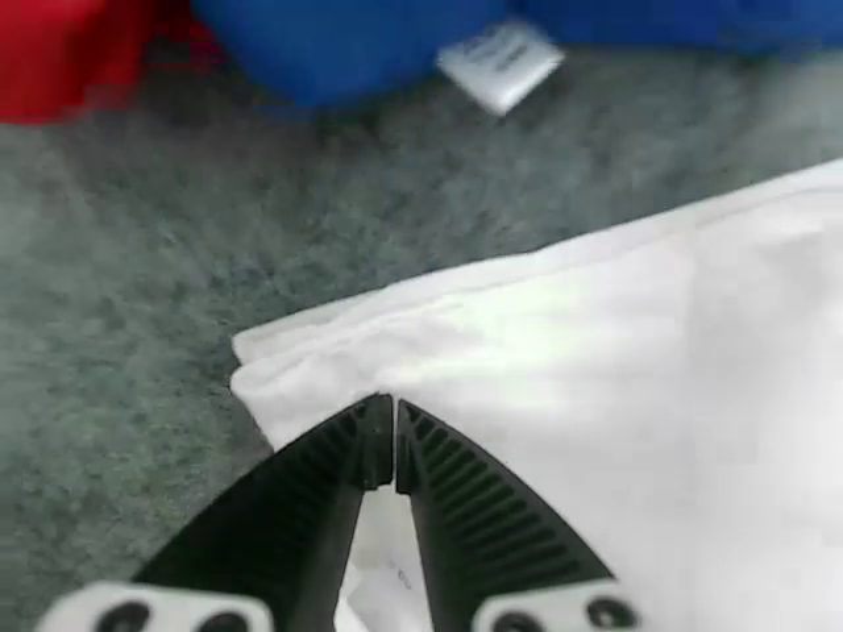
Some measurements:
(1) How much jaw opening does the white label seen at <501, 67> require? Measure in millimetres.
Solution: Something like 17 mm.
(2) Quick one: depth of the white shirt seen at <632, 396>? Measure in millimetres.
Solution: About 142 mm.
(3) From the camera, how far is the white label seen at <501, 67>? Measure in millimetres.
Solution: Maybe 102 mm.
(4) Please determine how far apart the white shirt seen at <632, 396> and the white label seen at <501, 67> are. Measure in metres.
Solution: Around 0.082 m.
